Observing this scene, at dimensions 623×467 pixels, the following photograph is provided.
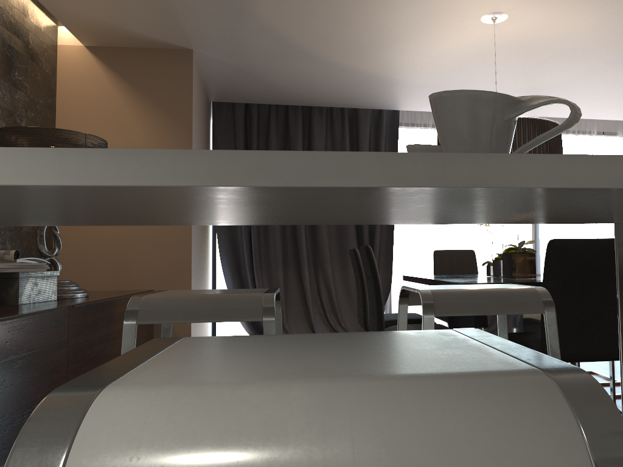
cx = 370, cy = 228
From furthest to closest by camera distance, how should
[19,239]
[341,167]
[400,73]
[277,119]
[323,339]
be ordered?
[277,119]
[400,73]
[19,239]
[341,167]
[323,339]

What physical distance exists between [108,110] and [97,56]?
420 millimetres

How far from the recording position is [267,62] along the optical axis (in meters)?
4.36

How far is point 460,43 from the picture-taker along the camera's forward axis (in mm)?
4022

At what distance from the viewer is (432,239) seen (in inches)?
247

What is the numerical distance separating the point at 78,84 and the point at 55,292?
1841mm

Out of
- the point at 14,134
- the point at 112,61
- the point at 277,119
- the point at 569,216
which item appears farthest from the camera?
the point at 277,119

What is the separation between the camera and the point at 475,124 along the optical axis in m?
0.75

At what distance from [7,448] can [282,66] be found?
3338 mm

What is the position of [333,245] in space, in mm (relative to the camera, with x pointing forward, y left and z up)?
(5858, 402, -195)

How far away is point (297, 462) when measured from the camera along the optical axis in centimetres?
29

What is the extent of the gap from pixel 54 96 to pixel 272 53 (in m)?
1.62

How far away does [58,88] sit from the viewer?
12.9 feet

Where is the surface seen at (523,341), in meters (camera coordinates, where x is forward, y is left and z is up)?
(2.61, -0.75, -0.55)

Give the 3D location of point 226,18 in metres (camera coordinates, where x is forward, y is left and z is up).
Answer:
(3.56, 0.96, 1.40)

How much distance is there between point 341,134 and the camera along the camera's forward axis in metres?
5.89

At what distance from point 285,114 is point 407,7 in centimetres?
265

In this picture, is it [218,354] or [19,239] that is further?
[19,239]

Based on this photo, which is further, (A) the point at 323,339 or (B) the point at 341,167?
(B) the point at 341,167

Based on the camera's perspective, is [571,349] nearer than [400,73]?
Yes

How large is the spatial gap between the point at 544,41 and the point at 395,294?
3173 mm

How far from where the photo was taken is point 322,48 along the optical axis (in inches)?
161

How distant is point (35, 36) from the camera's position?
11.9 ft
